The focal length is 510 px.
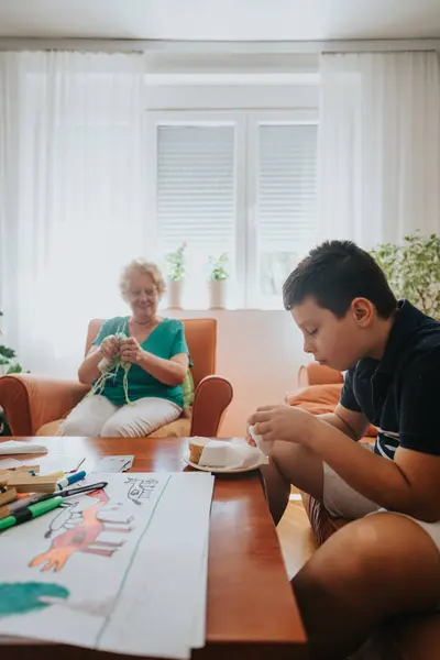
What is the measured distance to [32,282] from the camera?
3.03 m

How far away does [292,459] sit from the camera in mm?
1146

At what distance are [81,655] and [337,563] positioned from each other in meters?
0.39

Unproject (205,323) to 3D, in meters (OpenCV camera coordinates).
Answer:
(-0.08, -0.03, 2.61)

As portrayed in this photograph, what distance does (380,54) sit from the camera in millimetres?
3014

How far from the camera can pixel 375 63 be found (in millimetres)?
3010

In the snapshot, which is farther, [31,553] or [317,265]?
[317,265]

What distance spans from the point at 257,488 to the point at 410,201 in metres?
2.54

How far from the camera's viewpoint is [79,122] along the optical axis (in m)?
3.03

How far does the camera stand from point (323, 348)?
1008 mm

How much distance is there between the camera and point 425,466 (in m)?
0.83

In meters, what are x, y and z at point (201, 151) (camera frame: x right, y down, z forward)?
(-0.12, -1.15, 3.27)

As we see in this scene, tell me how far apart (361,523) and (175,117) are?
2968 millimetres

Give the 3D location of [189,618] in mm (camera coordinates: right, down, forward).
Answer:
(-33, 315, 556)

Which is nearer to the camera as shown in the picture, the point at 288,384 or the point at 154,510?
the point at 154,510

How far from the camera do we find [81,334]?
3.03m

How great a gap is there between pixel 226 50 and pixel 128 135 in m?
0.78

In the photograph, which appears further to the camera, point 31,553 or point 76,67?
point 76,67

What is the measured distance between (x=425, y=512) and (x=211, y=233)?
8.68ft

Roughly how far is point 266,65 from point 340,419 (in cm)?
259

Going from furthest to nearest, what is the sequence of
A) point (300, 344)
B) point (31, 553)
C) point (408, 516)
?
1. point (300, 344)
2. point (408, 516)
3. point (31, 553)

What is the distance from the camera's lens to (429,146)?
9.92ft

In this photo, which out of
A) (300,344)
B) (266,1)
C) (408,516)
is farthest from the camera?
(300,344)
